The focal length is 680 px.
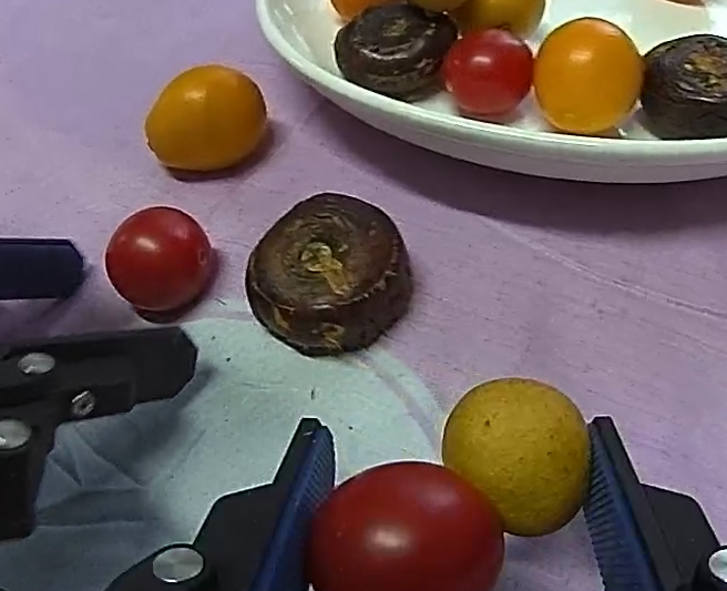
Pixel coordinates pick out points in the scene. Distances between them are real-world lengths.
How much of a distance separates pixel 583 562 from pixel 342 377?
7.4 cm

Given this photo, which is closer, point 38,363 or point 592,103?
point 38,363

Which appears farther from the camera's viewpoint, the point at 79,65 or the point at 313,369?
the point at 79,65

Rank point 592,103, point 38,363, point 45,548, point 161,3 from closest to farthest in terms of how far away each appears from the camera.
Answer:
1. point 38,363
2. point 45,548
3. point 592,103
4. point 161,3

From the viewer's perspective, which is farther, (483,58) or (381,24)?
(381,24)

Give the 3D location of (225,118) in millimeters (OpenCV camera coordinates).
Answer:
(-46, -57, 215)

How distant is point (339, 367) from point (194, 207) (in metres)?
0.082

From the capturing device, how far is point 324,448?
0.119 m

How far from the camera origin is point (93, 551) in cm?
15.0

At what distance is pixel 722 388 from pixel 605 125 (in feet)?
0.284

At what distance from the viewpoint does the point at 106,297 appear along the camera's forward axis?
0.202 meters

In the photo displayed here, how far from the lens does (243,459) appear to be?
0.162 meters

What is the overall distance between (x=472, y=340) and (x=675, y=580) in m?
0.102

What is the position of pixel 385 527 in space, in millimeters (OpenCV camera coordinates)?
(2, 33, 94)

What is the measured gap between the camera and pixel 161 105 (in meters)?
0.219

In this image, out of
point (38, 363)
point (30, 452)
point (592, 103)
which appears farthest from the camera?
point (592, 103)

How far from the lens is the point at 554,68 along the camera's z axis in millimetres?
191

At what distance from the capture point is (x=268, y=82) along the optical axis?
262mm

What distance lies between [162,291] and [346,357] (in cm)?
5.4

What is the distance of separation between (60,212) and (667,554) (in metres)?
0.223

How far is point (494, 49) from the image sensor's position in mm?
202

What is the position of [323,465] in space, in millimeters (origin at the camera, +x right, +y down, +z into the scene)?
(-7, 29, 117)

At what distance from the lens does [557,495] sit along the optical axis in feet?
0.341
